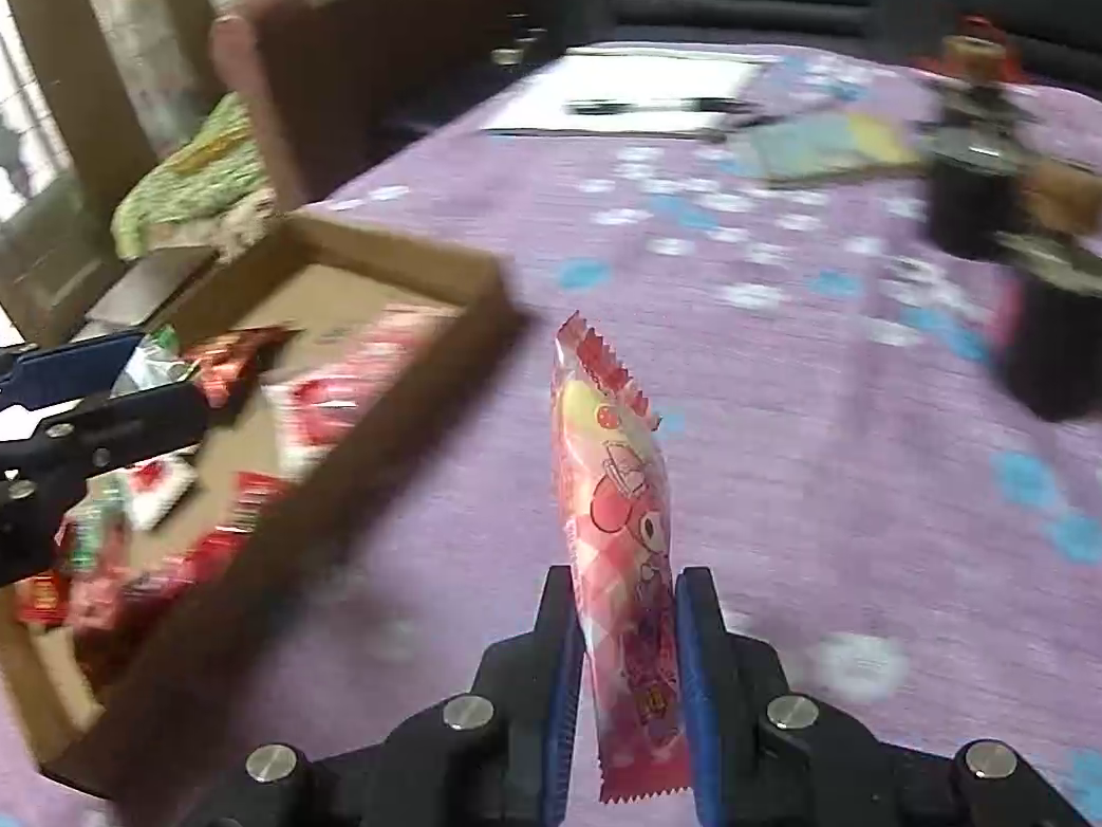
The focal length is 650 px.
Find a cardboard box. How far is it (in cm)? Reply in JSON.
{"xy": [319, 278], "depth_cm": 37.7}
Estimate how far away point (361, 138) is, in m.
1.280
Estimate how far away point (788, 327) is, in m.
0.281
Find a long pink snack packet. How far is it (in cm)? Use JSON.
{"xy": [608, 464], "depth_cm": 12.0}
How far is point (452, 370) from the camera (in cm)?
28.2
